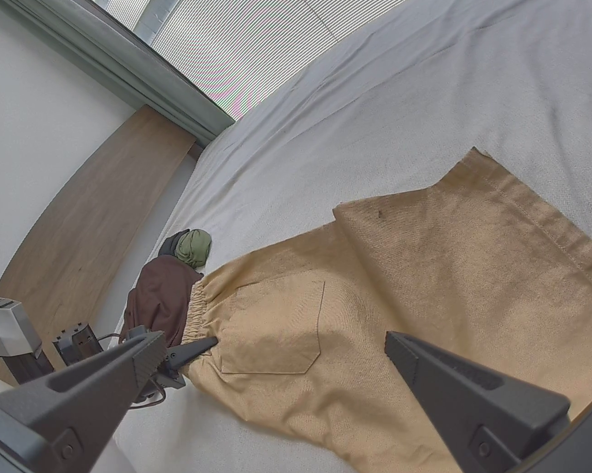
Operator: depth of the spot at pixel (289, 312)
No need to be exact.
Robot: around 25 cm
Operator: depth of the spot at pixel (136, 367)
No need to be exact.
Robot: around 6 cm
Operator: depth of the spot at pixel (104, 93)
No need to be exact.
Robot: around 97 cm
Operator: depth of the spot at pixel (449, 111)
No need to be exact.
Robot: around 27 cm
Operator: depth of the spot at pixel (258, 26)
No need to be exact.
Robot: around 88 cm
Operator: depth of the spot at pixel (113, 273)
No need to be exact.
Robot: around 79 cm
